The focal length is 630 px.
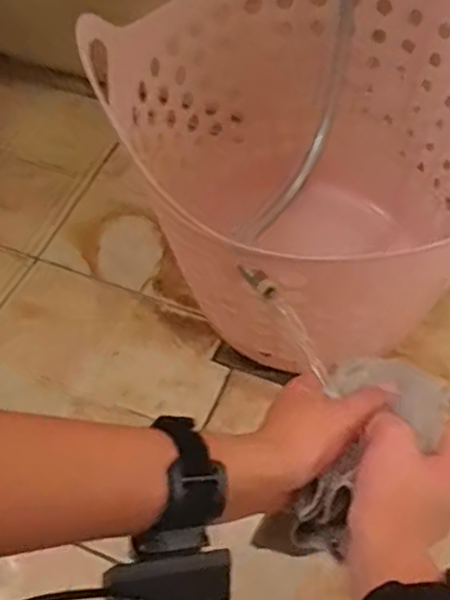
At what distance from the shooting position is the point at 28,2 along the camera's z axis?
1.19m

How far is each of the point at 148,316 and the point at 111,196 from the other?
0.704 ft

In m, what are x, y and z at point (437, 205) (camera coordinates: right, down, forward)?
(0.262, -0.117, 0.761)

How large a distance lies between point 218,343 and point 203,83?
30.4cm

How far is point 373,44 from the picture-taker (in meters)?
0.71

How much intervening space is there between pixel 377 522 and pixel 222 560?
0.09 meters

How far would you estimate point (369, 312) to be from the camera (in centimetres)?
59.1

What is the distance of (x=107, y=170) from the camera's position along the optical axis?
932mm

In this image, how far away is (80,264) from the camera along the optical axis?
847 mm

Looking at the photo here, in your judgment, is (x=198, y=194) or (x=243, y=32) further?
(x=198, y=194)

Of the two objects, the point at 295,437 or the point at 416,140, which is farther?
the point at 416,140

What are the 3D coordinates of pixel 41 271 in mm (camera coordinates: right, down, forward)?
(-238, -36, 840)

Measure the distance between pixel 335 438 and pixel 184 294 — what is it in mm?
433

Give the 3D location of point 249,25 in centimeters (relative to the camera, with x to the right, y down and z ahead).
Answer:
(2.8, -30.0, 69.8)

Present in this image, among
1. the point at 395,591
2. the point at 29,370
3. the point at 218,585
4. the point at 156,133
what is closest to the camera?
the point at 395,591

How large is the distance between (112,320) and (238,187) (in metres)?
0.24

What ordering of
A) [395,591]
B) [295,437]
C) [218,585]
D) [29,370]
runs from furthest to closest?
[29,370] → [295,437] → [218,585] → [395,591]

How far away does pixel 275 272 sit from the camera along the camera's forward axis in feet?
1.61

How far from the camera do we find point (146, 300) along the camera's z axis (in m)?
0.81

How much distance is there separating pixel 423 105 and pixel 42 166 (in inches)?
21.40

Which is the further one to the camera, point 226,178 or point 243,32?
point 226,178

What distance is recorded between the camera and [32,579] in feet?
2.00

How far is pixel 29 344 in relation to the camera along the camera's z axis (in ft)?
2.55
